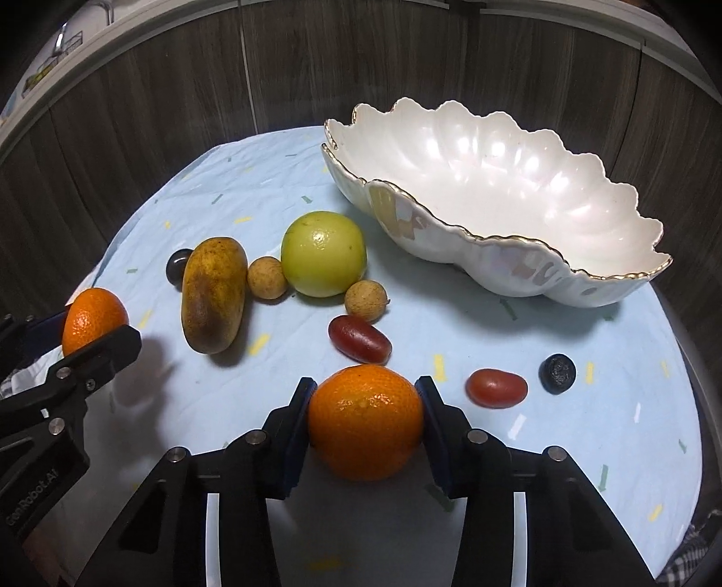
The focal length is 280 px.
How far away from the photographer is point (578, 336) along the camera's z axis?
0.138m

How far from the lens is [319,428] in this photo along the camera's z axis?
90 millimetres

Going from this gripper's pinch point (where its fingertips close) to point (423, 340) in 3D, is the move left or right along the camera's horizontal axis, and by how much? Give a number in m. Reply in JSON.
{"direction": "right", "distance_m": 0.030}

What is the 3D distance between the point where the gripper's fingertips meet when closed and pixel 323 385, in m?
0.035

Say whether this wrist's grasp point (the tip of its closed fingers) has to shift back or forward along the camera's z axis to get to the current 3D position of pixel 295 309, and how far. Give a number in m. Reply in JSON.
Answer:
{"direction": "forward", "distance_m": 0.028}

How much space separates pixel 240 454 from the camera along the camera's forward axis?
6.6 cm

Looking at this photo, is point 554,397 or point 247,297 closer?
point 554,397

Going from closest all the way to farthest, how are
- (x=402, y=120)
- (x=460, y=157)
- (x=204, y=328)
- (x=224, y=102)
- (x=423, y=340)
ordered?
(x=204, y=328) < (x=423, y=340) < (x=402, y=120) < (x=460, y=157) < (x=224, y=102)

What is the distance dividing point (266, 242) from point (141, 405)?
14.3 centimetres

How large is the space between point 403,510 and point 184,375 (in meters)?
0.131

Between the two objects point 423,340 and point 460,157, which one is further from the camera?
point 460,157

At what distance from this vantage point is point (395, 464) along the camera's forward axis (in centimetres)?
8.8

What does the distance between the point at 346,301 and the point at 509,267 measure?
82mm

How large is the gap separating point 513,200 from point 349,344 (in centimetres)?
22.3

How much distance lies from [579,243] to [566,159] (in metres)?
0.119

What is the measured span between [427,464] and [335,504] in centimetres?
4.2

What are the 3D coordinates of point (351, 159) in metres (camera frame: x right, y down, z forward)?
(-0.010, -0.114, 0.189)

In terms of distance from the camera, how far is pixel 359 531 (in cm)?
8.6

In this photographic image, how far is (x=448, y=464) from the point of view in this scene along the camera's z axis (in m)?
0.067

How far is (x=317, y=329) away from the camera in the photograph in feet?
0.489

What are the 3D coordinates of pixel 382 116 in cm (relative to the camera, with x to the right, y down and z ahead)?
(1.8, -19.2, 22.7)

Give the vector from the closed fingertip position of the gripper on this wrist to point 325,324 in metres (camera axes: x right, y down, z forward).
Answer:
(-0.023, -0.029, 0.022)

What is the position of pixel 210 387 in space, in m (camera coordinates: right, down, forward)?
(-0.081, 0.041, 0.126)

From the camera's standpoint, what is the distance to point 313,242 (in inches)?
5.35

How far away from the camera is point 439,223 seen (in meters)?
0.108

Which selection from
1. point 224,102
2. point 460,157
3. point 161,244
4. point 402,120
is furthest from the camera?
point 224,102
